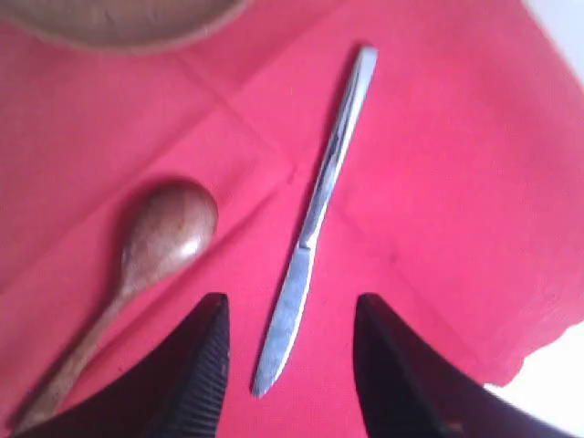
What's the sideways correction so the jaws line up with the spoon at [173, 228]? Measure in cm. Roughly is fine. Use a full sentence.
Relative to the jaws, the side-to-side position of the spoon at [173, 228] is 5 cm left.
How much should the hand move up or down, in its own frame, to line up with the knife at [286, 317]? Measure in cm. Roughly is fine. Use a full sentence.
For the arm to point straight at the knife at [286, 317], its up/down shift in the end effector's frame is 8 cm down.
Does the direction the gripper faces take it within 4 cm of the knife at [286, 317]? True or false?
False
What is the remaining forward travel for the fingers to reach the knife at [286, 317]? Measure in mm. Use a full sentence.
Ignoring sideways offset, the knife at [286, 317] is ahead of the fingertips along the approach axis by 111 mm.
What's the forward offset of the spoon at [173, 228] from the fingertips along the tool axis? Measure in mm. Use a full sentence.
The fingertips would come level with the spoon at [173, 228] after a forward move of 96 mm.
